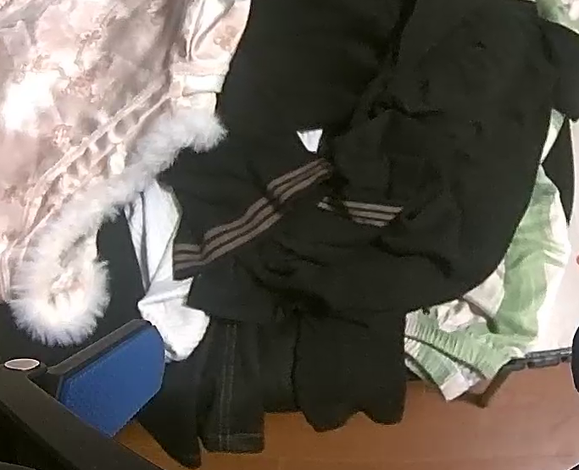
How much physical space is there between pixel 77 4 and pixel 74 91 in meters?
0.128

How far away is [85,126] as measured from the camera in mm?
554

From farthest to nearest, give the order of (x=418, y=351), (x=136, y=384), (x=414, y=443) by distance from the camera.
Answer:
1. (x=414, y=443)
2. (x=418, y=351)
3. (x=136, y=384)

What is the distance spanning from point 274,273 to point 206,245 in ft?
0.203

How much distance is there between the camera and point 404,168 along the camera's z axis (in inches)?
19.85

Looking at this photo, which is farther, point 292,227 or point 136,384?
point 292,227

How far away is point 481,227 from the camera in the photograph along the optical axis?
0.493 m

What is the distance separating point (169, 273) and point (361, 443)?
1.837ft

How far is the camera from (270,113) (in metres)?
0.543

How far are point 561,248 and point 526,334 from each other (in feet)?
0.269

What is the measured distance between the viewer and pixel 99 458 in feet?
0.238

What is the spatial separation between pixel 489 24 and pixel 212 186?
0.928 feet

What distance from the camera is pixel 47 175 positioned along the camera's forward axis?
54.2 centimetres

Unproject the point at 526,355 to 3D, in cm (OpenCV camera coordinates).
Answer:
(19.1, 10.1, 49.7)

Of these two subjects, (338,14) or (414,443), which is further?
(414,443)

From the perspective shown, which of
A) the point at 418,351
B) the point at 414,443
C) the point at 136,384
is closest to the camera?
the point at 136,384

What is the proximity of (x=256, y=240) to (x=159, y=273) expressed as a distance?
0.086 metres

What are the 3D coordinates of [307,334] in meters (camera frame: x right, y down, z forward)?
(0.013, 0.080, 0.513)

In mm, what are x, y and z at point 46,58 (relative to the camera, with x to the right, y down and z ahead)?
(-247, -172, 599)

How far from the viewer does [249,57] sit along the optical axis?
0.552 m

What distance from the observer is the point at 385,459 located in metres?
0.943

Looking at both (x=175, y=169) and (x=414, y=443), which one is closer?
(x=175, y=169)

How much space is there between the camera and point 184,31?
518 millimetres
